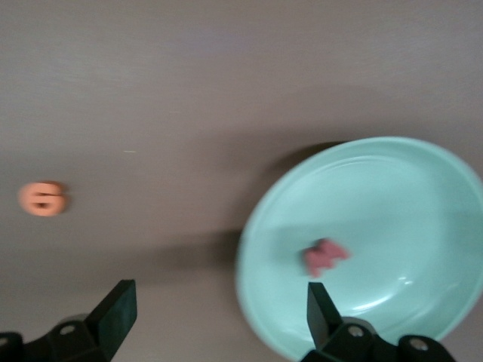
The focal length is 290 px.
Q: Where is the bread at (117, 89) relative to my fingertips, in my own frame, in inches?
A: bread not visible
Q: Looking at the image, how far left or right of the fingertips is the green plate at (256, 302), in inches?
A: 0.9 to the right
